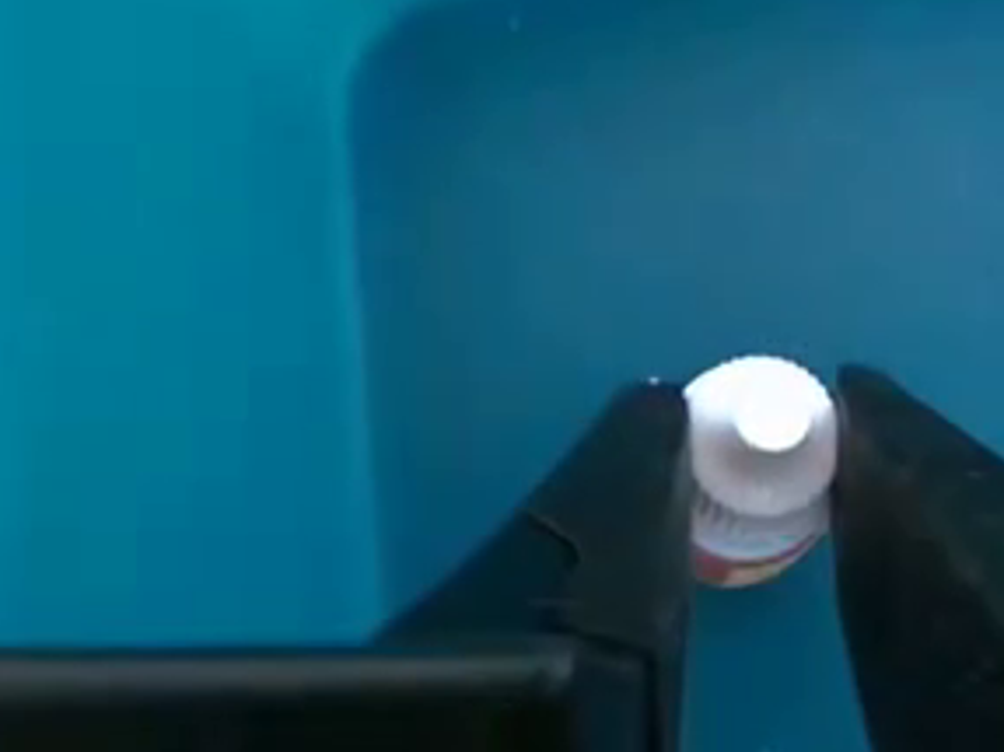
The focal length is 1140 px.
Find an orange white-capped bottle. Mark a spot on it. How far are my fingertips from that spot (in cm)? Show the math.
Where the fingertips would meet: pixel (754, 411), depth ≈ 10.9 cm
Orange white-capped bottle: pixel (760, 403), depth ≈ 9.2 cm
Ahead = object depth - fingertip depth = 9.2 - 10.9 = -1.7 cm
Right of the fingertips ≈ -0.1 cm
Down from the fingertips ≈ -0.3 cm
Total distance = √(ahead² + right² + down²) = √((-1.7)² + (-0.1)² + (-0.3)²) = 1.7 cm
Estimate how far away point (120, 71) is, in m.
0.105
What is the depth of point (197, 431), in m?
0.110
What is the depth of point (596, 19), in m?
0.157
